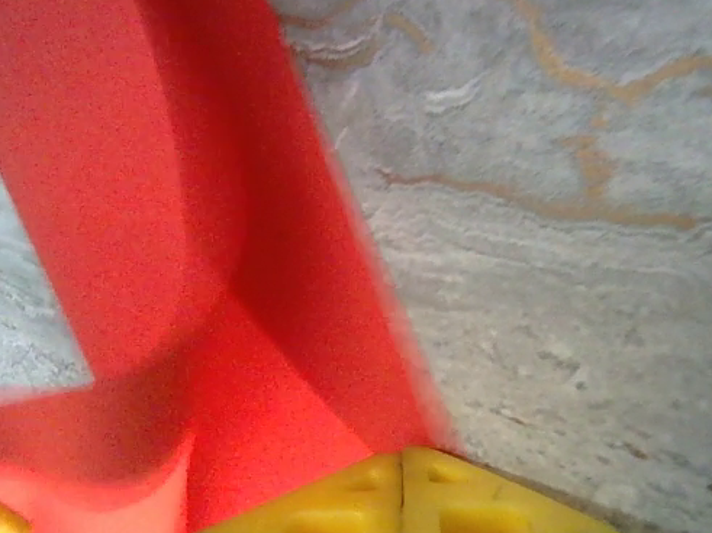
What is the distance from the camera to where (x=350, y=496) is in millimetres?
75

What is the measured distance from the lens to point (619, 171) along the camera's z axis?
6.4cm

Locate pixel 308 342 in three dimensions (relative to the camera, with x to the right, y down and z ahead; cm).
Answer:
(-0.8, 1.3, 9.8)

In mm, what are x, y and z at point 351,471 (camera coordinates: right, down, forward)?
(-1, 30, 83)

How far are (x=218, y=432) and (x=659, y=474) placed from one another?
8.3 centimetres

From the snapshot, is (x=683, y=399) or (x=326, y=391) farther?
(x=326, y=391)

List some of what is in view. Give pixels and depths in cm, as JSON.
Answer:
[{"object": "paper", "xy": [119, 178], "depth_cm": 12.1}]

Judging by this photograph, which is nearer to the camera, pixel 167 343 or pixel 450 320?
pixel 450 320

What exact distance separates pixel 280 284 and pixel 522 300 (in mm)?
43

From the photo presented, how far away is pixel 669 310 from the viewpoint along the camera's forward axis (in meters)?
0.064

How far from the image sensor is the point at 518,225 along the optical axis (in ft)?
0.240

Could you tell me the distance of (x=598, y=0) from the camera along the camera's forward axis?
0.061 m

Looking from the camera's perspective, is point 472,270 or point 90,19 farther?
point 90,19

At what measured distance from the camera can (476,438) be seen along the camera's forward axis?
86 millimetres

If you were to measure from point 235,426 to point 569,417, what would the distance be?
0.220 ft

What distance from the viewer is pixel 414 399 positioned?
0.296 feet

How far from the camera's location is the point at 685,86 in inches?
2.28
